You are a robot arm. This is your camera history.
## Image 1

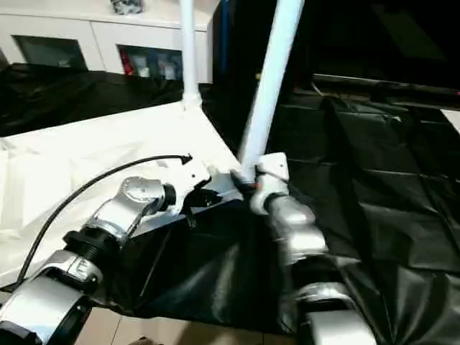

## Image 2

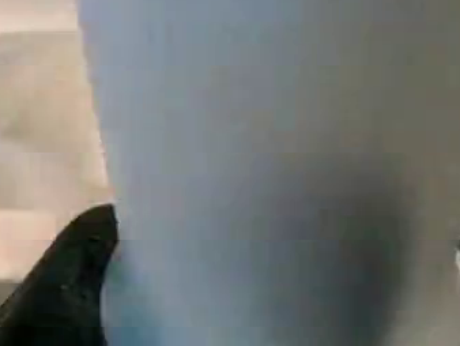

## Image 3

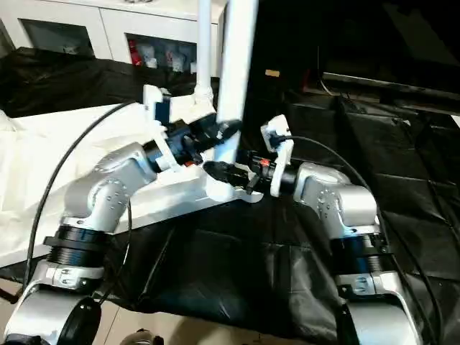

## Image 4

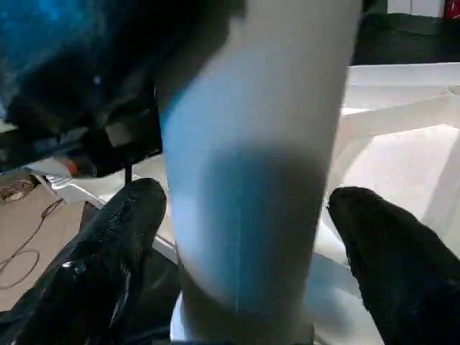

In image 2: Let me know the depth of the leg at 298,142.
4.7 cm.

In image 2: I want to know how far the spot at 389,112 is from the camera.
That's 4.6 cm.

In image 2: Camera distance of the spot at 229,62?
I'd say 4.4 cm.

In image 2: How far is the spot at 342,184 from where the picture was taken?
Depth: 4.9 cm.

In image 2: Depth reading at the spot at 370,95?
Estimated at 4.5 cm.

